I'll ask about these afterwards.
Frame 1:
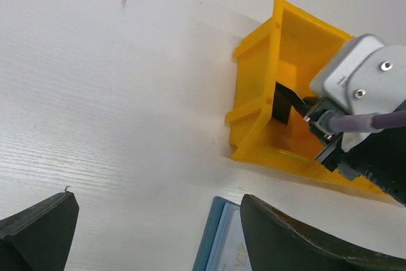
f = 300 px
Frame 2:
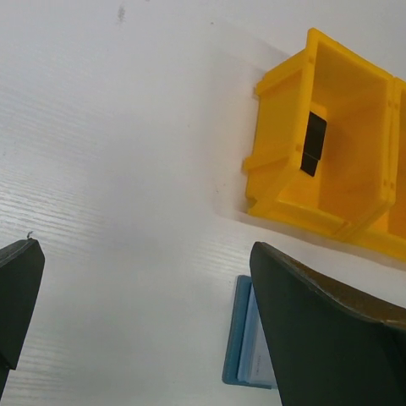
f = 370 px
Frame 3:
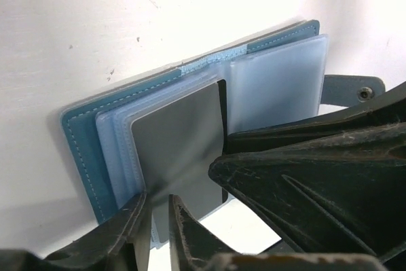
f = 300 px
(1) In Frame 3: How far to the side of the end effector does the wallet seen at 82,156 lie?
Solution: 3.2 cm to the left
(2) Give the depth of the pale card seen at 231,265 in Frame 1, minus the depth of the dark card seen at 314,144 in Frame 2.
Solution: -9.0 cm
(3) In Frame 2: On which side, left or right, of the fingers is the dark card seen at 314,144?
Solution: Right
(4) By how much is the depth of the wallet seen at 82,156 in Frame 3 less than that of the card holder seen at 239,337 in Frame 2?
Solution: 22.1 cm
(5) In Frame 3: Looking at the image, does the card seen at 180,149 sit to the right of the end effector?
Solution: Yes
